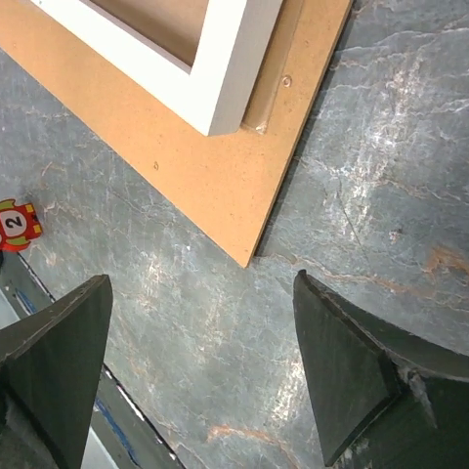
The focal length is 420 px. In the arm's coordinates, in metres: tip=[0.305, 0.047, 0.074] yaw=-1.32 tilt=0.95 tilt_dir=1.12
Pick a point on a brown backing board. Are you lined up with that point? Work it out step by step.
Brown backing board: pixel (215, 173)
Where the gripper would land if it went straight down: (313, 239)
Offset right in the picture ≈ -0.061 m
Offset up in the picture ≈ 0.022 m
Picture right, in the arm's axes = (cos(yaw), sin(yaw)) = (cos(-1.32), sin(-1.32)) = (0.248, -0.969)
Picture up, in the arm's axes = (-sin(yaw), cos(yaw)) = (0.969, 0.248)
Move = offset right * picture right + offset up * picture up = -0.061 * (0.248, -0.969) + 0.022 * (0.969, 0.248) = (0.006, 0.065) m
Goal = tip + move = (0.305, 0.047) + (0.006, 0.065) = (0.311, 0.112) m
Length of the move = sqrt(0.006^2 + 0.065^2) = 0.065 m
Lined up (within 0.02 m)? 0.065 >= 0.02, so no
